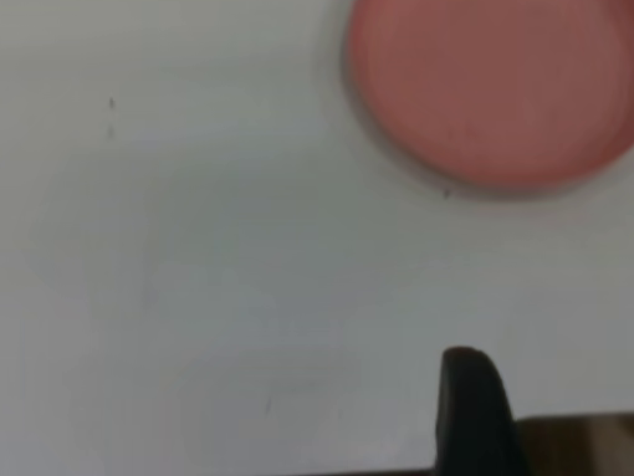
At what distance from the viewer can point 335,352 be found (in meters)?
0.426

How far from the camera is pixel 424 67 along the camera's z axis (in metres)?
0.491

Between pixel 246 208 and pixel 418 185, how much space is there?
10.5cm

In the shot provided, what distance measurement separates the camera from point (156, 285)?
43.6cm

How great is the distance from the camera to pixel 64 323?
427mm

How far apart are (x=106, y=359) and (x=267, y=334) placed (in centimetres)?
8.9

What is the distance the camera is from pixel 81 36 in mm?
491

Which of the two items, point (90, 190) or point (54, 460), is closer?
point (54, 460)

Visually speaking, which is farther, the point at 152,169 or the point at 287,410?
the point at 152,169

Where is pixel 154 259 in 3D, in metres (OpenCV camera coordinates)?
(-0.094, 0.012, 0.441)

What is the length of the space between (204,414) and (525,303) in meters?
0.191

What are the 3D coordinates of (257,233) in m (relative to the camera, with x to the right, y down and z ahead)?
(-0.035, -0.003, 0.449)

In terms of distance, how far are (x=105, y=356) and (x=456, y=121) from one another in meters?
0.253

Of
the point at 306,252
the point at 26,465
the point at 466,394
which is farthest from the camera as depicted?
the point at 306,252

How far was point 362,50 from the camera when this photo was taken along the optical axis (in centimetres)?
48.6

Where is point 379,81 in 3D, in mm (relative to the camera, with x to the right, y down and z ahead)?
(40, -100, 485)

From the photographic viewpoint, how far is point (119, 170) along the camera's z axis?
0.460 m

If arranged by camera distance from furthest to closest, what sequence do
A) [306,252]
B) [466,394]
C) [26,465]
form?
[306,252]
[26,465]
[466,394]

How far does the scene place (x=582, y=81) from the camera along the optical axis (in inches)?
19.34

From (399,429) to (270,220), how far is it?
0.140 metres

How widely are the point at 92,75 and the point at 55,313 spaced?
15.4cm

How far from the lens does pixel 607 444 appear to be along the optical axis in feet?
1.535

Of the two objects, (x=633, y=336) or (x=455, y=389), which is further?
(x=633, y=336)
